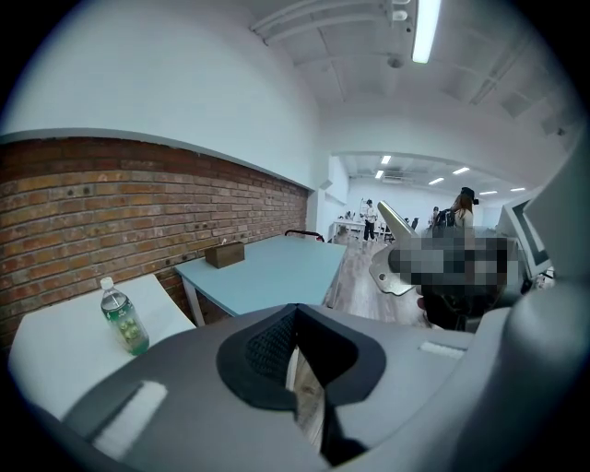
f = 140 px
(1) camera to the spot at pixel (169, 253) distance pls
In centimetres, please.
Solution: 61.9 cm
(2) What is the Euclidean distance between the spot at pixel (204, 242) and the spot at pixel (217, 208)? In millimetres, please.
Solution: 250 mm
